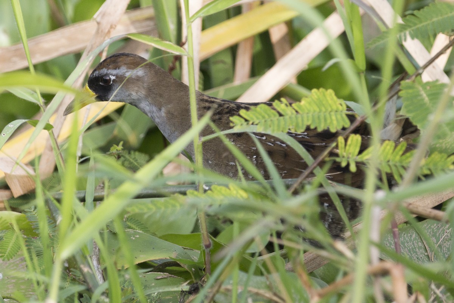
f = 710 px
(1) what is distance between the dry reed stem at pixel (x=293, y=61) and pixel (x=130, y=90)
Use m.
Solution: 0.11
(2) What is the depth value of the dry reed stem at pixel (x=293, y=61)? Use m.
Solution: 0.45
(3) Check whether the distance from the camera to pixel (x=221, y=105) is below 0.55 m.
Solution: Yep.
